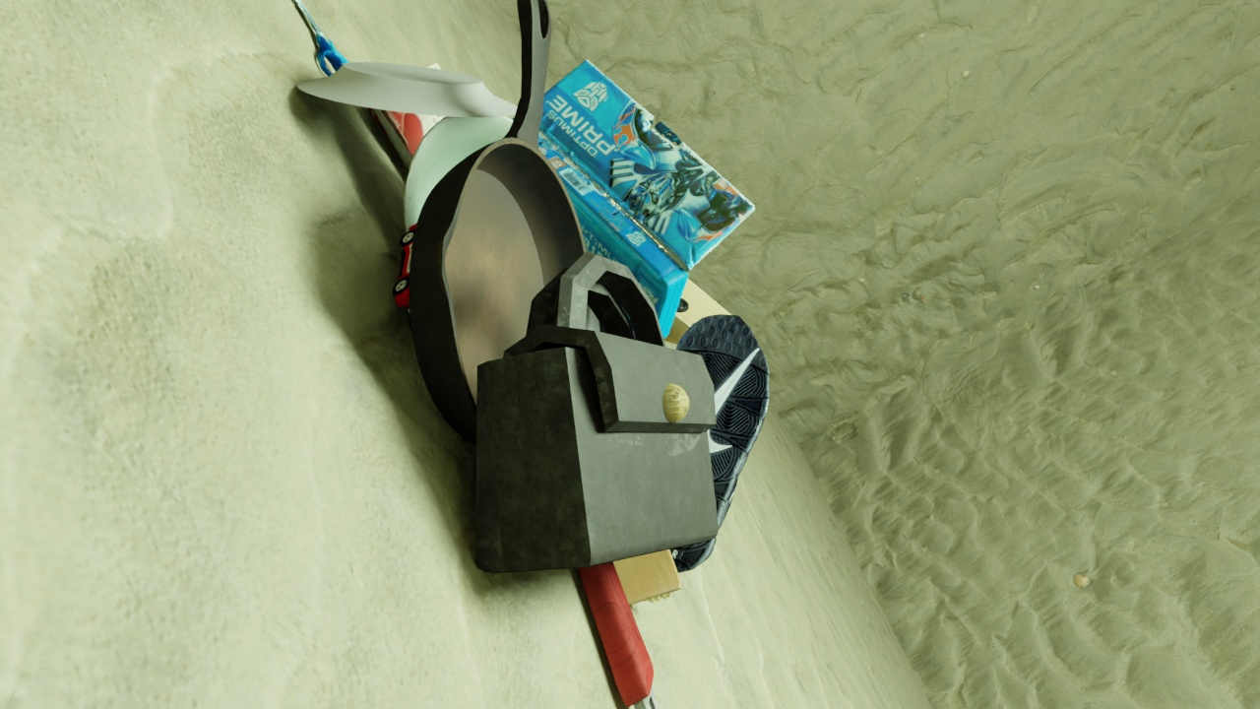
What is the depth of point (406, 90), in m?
0.709
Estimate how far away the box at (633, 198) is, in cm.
82.6
